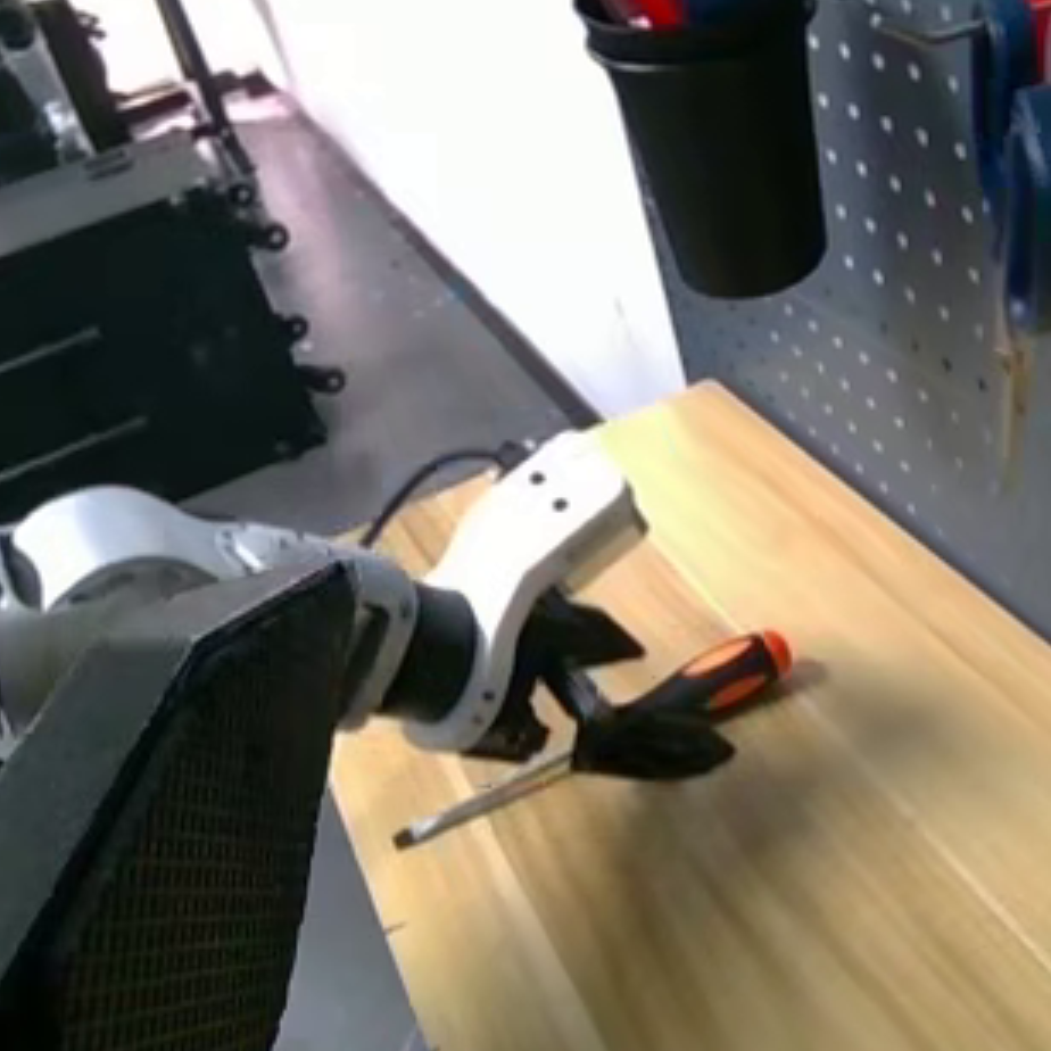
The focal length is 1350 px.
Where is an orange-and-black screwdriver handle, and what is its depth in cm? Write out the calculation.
Position in the image: (735, 670)
Edges: (662, 715), (786, 642)
Size in the image = sqrt((786 - 662)^2 + (715 - 642)^2) = 144 px
True size ≈ 6.2 cm
Depth = focal length * true size / size in the image = 1350 * 6.2 / 144 = 58.1 cm
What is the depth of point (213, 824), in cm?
7.4
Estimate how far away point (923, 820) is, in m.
0.508
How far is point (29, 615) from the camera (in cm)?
35.7
